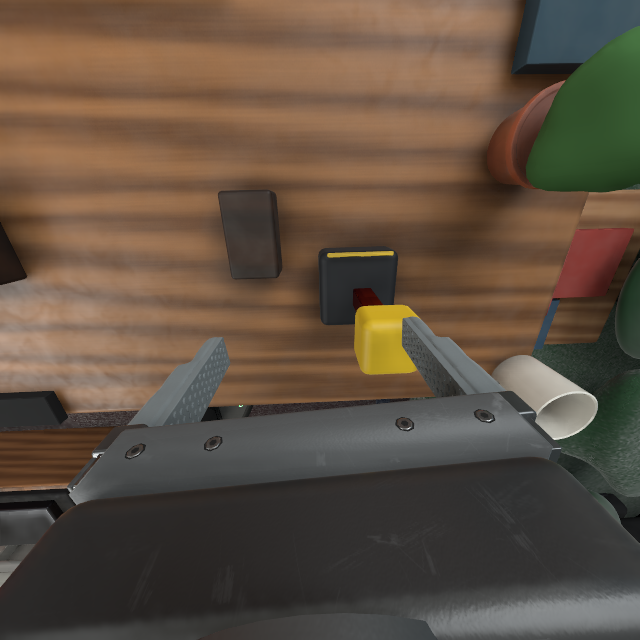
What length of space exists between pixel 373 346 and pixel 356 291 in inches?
4.59

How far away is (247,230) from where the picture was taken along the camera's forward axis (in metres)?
0.296

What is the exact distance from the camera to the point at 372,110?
296 mm

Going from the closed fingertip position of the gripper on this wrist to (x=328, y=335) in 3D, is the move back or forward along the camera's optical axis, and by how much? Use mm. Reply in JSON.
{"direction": "forward", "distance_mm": 248}

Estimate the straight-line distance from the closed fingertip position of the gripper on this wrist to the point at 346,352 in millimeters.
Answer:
269

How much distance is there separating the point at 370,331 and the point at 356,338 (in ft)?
0.099

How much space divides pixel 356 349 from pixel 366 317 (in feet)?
0.115

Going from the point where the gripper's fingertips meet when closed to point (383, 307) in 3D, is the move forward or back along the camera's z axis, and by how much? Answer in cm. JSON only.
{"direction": "forward", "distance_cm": 4.8}

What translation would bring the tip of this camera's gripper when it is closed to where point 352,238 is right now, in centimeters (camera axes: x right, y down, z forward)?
(4.8, -12.5, 18.9)

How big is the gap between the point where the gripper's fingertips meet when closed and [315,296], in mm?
226

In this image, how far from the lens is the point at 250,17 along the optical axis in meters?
0.261

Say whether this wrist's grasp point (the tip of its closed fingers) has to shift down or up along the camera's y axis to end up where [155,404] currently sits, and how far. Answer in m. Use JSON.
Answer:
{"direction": "down", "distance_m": 0.021}

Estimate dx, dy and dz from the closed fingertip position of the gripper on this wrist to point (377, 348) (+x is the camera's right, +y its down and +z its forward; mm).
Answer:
(47, 8, 29)

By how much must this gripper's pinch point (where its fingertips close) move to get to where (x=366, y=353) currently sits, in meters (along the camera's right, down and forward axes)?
(0.039, 0.012, 0.031)

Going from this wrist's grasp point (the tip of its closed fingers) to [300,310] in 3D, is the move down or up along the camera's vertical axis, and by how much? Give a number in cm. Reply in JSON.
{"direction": "up", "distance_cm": 2.8}

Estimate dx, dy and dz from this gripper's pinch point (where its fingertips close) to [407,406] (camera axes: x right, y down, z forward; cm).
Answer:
(2.8, 1.1, -9.1)

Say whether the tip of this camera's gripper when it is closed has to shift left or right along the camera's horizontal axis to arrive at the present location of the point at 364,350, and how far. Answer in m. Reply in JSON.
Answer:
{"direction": "right", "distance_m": 0.037}

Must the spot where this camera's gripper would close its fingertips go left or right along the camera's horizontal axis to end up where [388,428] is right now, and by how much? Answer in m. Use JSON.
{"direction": "right", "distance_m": 0.021}

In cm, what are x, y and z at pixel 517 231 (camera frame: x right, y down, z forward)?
(27.4, -12.3, 35.7)

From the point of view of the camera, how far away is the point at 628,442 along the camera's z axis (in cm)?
73.1
